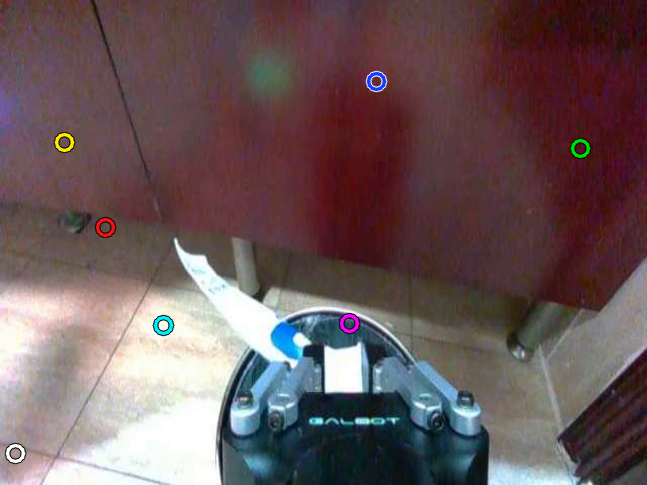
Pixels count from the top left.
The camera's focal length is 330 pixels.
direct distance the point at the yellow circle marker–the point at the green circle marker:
0.744 metres.
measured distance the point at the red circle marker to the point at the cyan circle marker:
0.296 metres.
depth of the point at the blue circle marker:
0.399 metres.
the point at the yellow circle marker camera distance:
0.521 metres.
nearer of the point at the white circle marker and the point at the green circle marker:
The point at the green circle marker.
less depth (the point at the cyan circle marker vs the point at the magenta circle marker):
The point at the magenta circle marker.
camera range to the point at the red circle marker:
0.859 metres.
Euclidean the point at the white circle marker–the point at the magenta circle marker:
0.637 metres.
